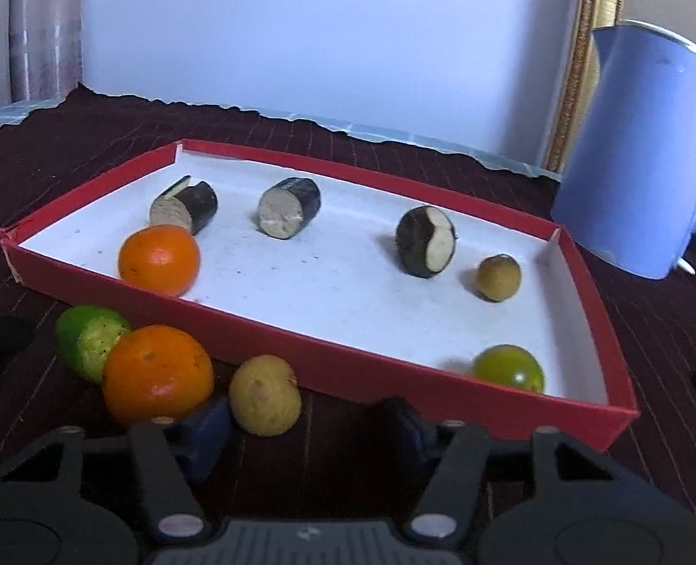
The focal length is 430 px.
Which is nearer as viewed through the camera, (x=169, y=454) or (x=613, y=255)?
(x=169, y=454)

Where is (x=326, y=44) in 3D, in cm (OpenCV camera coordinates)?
(-3.5, -48.8, 78.6)

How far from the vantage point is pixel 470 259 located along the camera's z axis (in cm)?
29.0

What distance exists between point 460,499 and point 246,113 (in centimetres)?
59.0

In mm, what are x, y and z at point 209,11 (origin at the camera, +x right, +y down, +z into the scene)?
(-300, -623, 805)

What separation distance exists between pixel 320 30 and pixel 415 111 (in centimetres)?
25.8

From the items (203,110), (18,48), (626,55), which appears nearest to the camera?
(626,55)

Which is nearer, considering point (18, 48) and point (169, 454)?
point (169, 454)

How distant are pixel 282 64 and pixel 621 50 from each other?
0.710m

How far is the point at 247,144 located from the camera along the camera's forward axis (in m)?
0.449

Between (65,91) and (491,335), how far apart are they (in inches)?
51.82

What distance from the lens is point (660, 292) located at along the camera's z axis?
0.319 metres

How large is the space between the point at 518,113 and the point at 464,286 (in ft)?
2.090

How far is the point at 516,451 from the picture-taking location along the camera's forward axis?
0.083 metres

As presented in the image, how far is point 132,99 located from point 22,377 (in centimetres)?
62.1

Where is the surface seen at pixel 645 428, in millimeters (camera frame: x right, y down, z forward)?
(161, 75, 179)

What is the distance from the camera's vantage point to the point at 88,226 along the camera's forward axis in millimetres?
246

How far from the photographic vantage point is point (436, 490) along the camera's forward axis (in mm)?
67

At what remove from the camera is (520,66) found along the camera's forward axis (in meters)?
0.694

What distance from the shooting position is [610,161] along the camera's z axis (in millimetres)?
333

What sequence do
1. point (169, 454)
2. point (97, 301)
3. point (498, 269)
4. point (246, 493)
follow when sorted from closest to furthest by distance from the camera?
1. point (169, 454)
2. point (246, 493)
3. point (97, 301)
4. point (498, 269)

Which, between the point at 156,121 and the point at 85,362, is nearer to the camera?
the point at 85,362

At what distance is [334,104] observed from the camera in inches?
33.36
